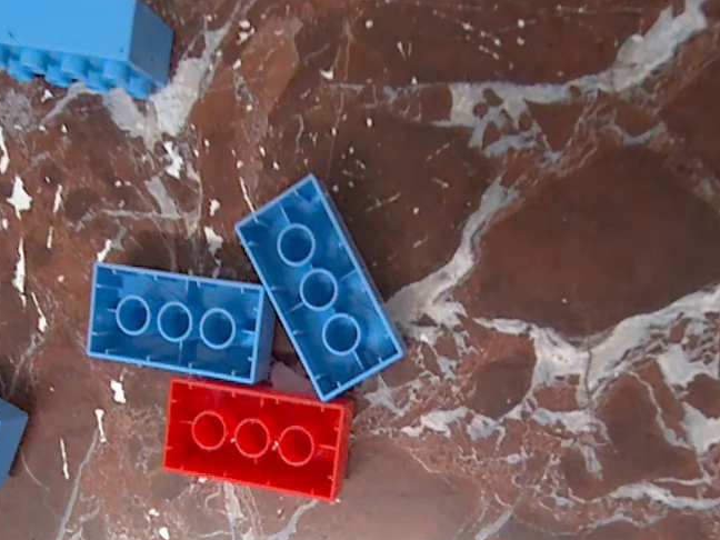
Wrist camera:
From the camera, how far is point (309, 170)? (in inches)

Its depth is about 11.1 inches.

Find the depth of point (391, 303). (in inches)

10.7 inches.

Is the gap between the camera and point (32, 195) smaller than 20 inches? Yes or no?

Yes

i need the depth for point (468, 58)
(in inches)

Roughly 10.8 inches from the viewpoint.

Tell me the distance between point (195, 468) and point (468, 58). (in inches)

That's roughly 6.4 inches.

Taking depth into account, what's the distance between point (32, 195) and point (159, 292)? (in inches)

Estimated: 2.8 inches.

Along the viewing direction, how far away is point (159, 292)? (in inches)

Depth: 10.8 inches.

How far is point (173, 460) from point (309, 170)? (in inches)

It comes to 4.3 inches.

